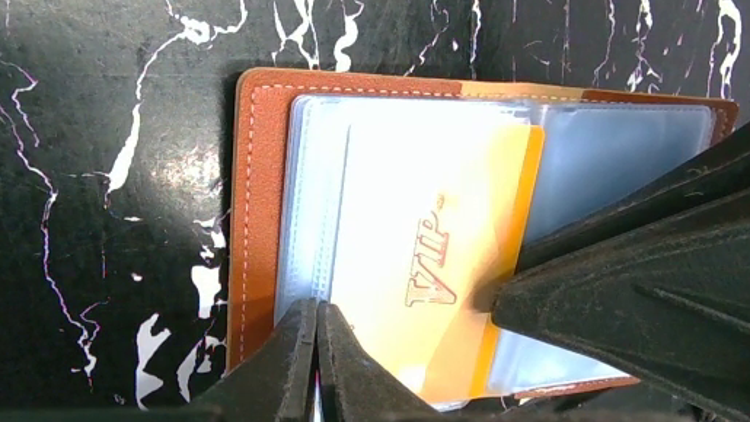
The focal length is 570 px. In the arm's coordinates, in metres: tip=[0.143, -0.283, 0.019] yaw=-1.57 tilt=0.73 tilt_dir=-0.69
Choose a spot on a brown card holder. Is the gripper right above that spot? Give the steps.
Brown card holder: at (265, 95)
Going straight down, the gripper lands at: (296, 301)
Gap right in the image ≈ -0.011 m
Gap up in the image ≈ 0.056 m
Image right, in the arm's axes = (cos(yaw), sin(yaw)) = (cos(-1.57), sin(-1.57)) = (0.001, -1.000)
Image up, in the arm's axes = (-sin(yaw), cos(yaw)) = (1.000, 0.001)
Move = gap right · image right + gap up · image up = -0.011 · (0.001, -1.000) + 0.056 · (1.000, 0.001) = (0.056, 0.011) m
Goal = tip + move = (0.143, -0.283) + (0.056, 0.011) = (0.199, -0.272) m
Distance to move = √(0.056² + 0.011²) = 0.057 m
Lined up (within 0.02 m)? 0.057 ≥ 0.02, so no
